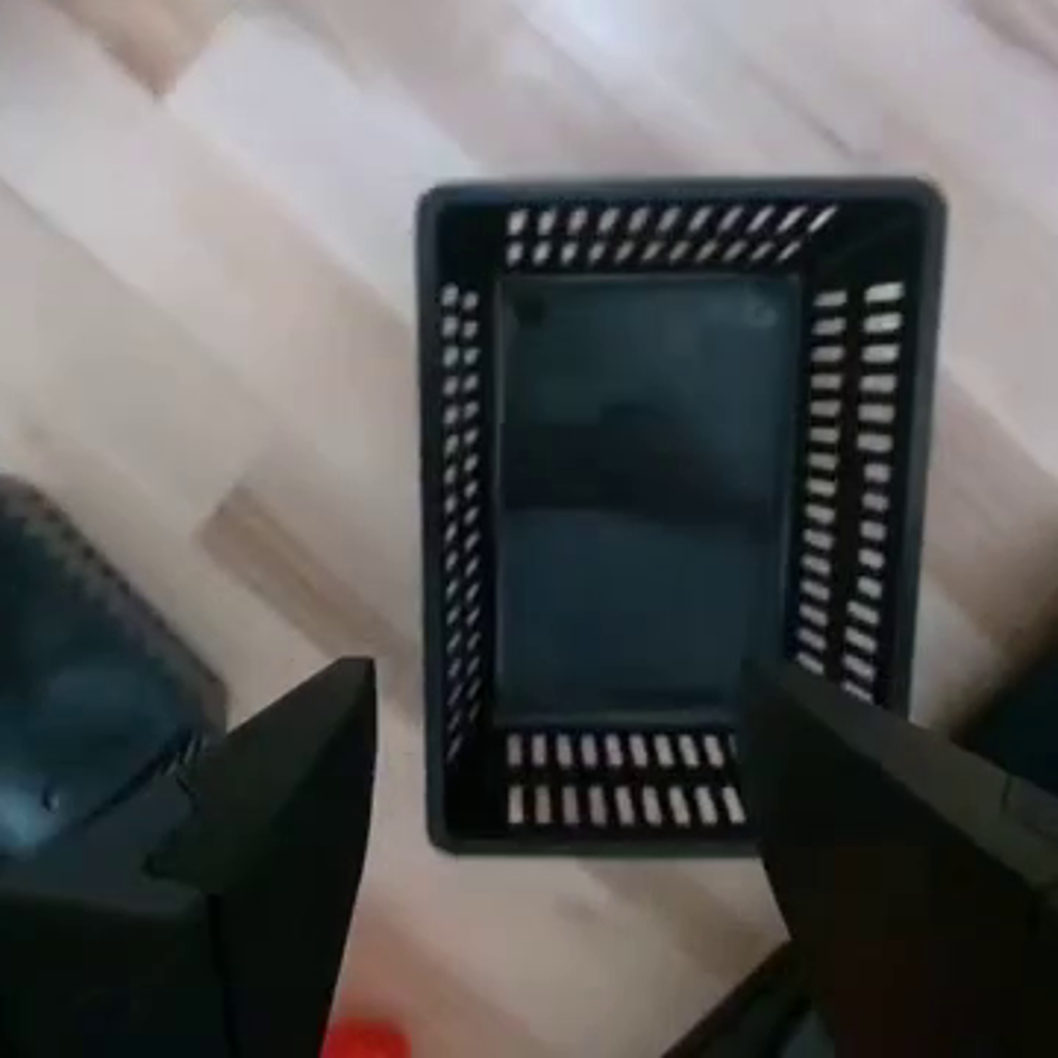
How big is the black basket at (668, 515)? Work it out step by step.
Actual size ~ 16.5 cm
Edge pixels: (678, 180), (678, 853)
Size in the image = 853 - 180 = 673 px
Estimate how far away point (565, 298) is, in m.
0.263
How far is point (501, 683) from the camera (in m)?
0.286
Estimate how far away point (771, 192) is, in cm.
20.8
